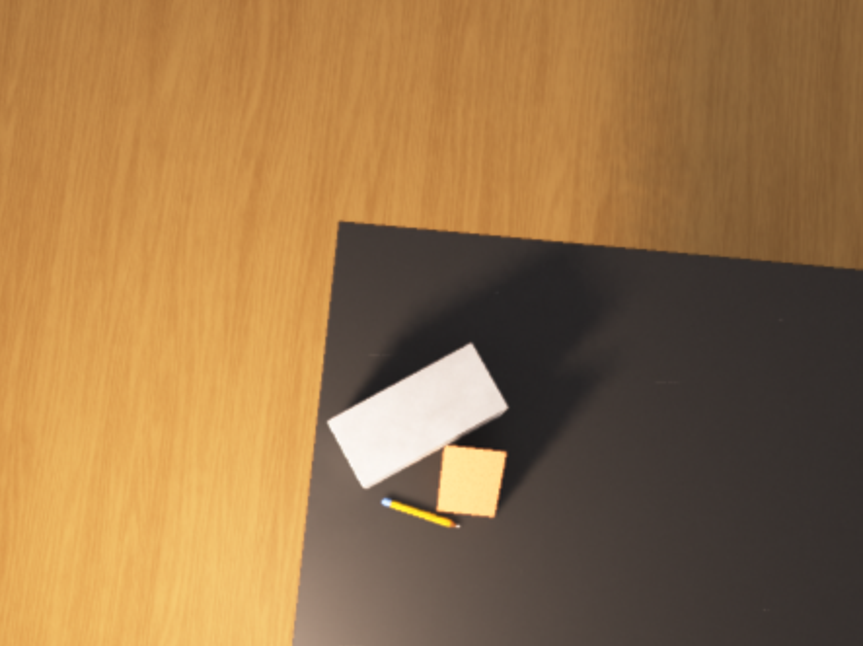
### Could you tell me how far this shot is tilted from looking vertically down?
12°.

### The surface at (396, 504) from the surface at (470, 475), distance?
0.102 m.

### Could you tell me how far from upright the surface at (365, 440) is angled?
90°.

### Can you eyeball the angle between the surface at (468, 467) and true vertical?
44°.

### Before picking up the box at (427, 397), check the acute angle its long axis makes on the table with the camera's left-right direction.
29°.

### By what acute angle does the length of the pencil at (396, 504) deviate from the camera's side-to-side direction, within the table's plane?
19°.

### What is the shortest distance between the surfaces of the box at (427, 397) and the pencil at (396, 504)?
0.021 m.

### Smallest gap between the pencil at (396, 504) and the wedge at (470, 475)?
0.007 m.

